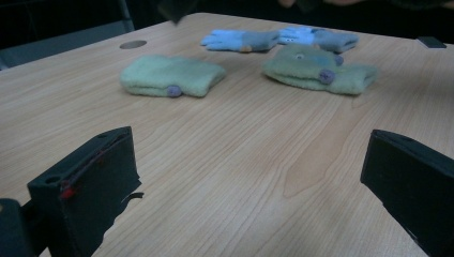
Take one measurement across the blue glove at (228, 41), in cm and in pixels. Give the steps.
Actual span ≈ 12.7 cm
Edge pixels: (201, 41), (277, 41)
Apparent span = 277 - 201 = 76 px
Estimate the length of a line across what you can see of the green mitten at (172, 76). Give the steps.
Actual span ≈ 11.0 cm
Edge pixels: (122, 72), (218, 80)
Apparent span = √((218 - 122)² + (80 - 72)²) = 96 px
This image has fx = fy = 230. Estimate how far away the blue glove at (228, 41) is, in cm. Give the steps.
Distance = focal length × actual span / apparent span = 230 × 12.7 / 76 = 38.4 cm
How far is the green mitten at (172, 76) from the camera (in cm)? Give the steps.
Distance = focal length × actual span / apparent span = 230 × 11.0 / 96 = 26.4 cm
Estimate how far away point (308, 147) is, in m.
0.186
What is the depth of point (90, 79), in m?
0.319
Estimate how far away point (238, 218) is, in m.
0.140
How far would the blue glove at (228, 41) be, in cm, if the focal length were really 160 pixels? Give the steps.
Distance = focal length × actual span / apparent span = 160 × 12.7 / 76 = 26.7 cm
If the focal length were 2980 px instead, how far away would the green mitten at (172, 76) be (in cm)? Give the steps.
Distance = focal length × actual span / apparent span = 2980 × 11.0 / 96 = 341.5 cm
